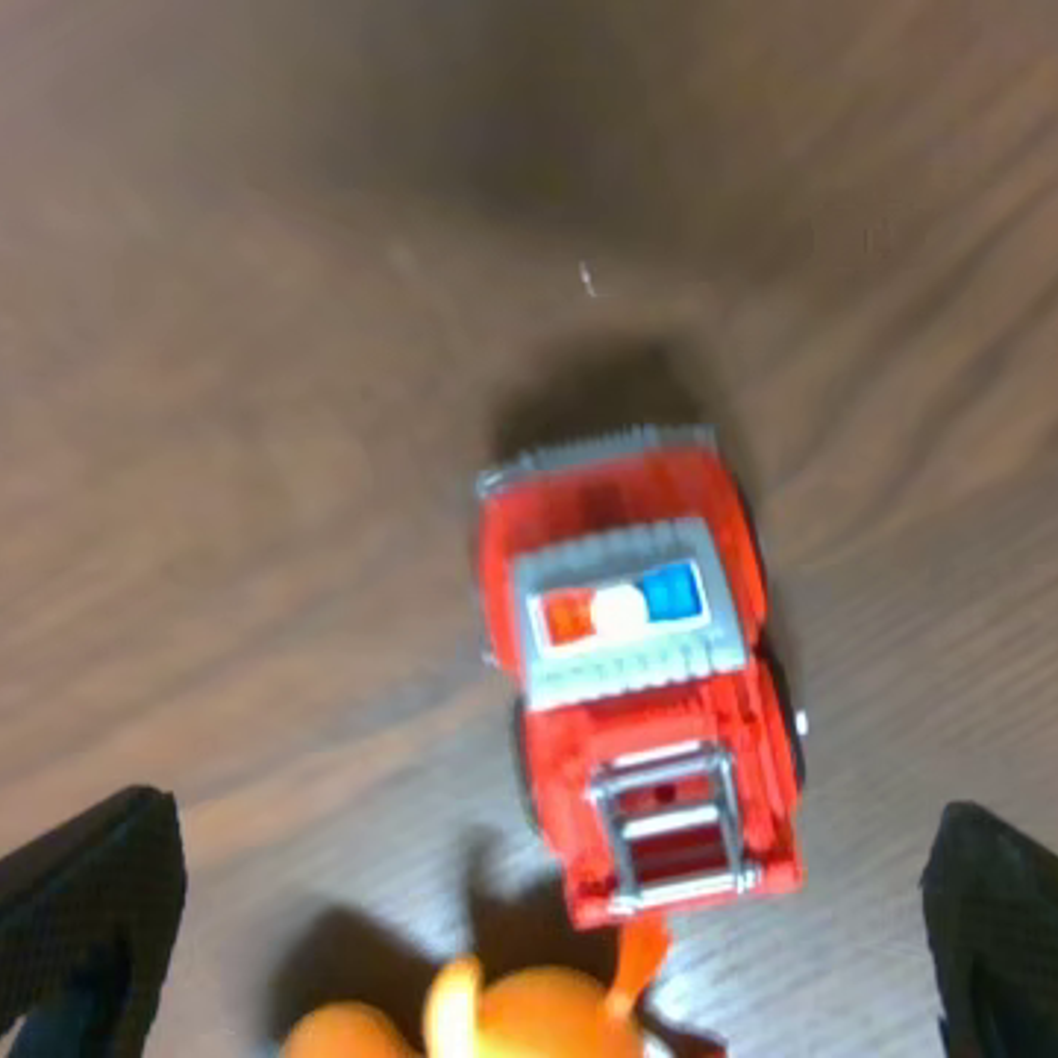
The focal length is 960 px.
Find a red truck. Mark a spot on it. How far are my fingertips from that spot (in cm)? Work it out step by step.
Where the fingertips would meet: at (538, 875), depth ~ 9.5 cm
Red truck: at (618, 548), depth ~ 17.2 cm
Forward = object depth - fingertip depth = 17.2 - 9.5 = 7.7 cm
Right of the fingertips ~ 1.4 cm
Down from the fingertips ~ -3.1 cm
Total distance = sqrt(forward**2 + right**2 + down**2) = sqrt(7.7**2 + 1.4**2 + (-3.1)**2) = 8.4 cm
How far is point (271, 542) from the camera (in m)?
0.245
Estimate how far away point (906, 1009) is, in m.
0.234
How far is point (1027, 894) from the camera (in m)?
0.074
